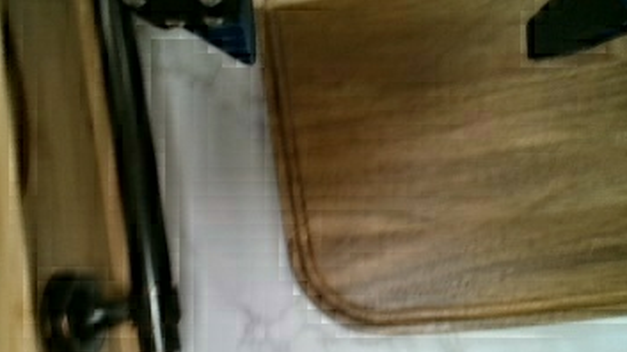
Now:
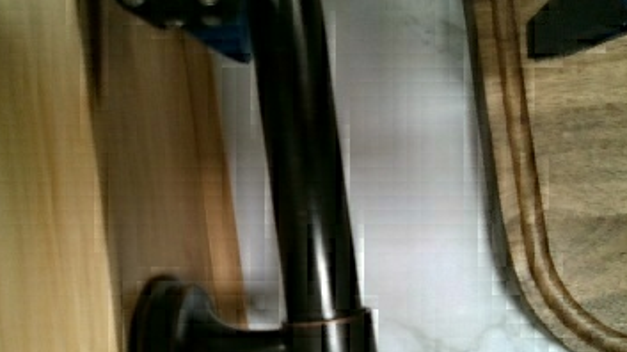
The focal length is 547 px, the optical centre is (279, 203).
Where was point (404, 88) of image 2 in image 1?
[237, 157]
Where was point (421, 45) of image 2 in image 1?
[247, 131]
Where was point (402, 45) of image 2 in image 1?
[236, 131]
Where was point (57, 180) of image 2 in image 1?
[4, 218]
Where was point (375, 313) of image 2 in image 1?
[221, 299]
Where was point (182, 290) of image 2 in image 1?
[76, 276]
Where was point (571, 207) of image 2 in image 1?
[324, 231]
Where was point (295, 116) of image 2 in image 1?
[133, 183]
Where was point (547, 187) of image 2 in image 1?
[313, 218]
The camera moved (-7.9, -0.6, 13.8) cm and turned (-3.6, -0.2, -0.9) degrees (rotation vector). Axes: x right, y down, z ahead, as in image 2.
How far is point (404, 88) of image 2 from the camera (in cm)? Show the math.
Same point in image 1: (237, 157)
Lens distortion: small
Corrected for the turn = (237, 157) rotated by (3.6, 0.2, 0.9) degrees = (240, 122)
Parallax in x = 240 − 404 = -164 px
Pixels from centre = 240 − 279 = -39 px
Depth = (focal length × move right − pixels from centre × move ahead) / parallax = (547 × (-7.9) − (-39) × 13.8) / (-164) = (-4321.3 − (-538.2)) / (-164) = -3783.1 / (-164) = 23.1 cm
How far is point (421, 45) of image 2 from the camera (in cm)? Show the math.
Same point in image 1: (247, 131)
Lens distortion: small
Corrected for the turn = (247, 131) rotated by (3.6, 0.2, 0.9) degrees = (250, 95)
Parallax in x = 250 − 421 = -171 px
Pixels from centre = 250 − 279 = -29 px
Depth = (focal length × move right − pixels from centre × move ahead) / parallax = (547 × (-7.9) − (-29) × 13.8) / (-171) = (-4321.3 − (-400.2)) / (-171) = -3921.1 / (-171) = 22.9 cm
